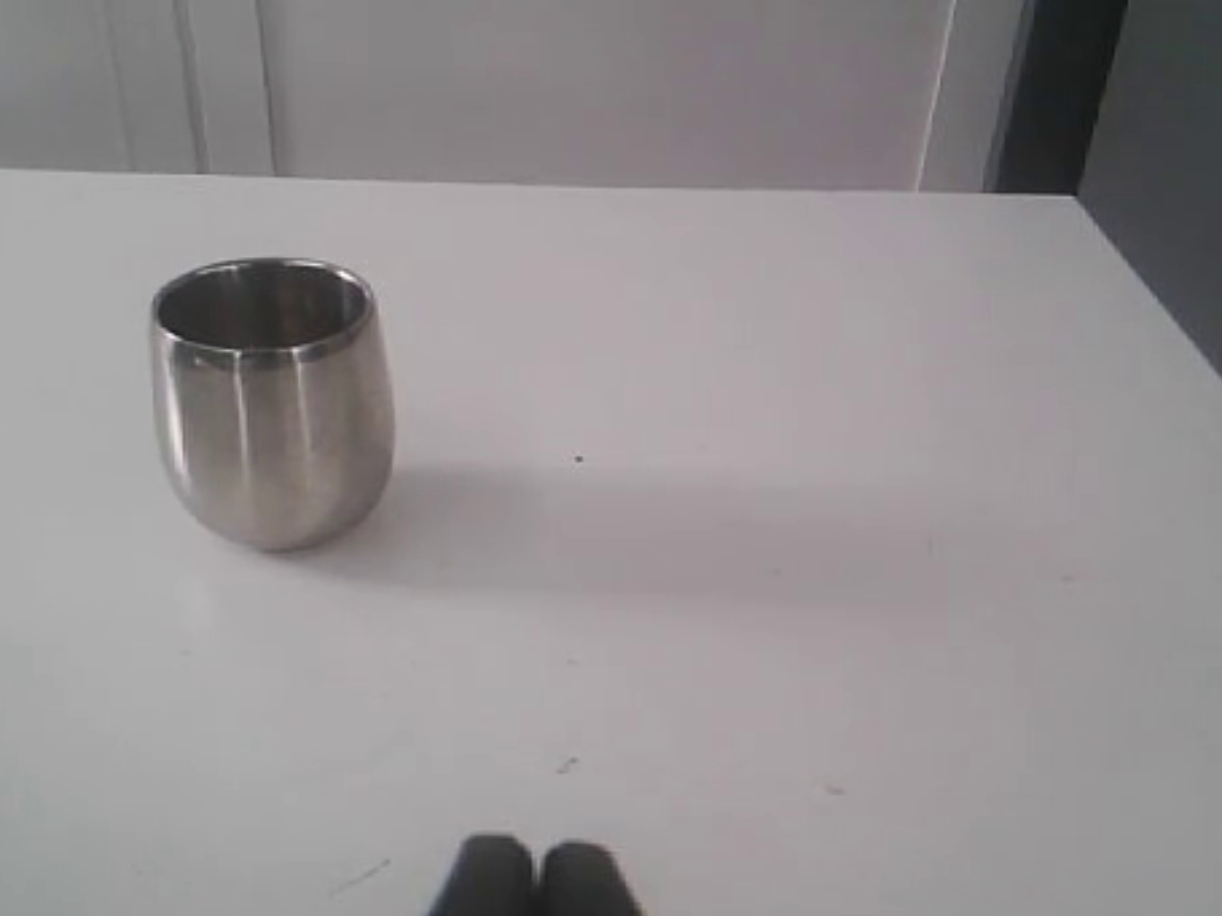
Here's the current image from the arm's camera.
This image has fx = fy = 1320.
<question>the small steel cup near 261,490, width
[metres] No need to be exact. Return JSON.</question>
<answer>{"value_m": 0.07}</answer>
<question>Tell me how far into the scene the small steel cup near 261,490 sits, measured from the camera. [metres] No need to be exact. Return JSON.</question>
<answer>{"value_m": 0.41}</answer>
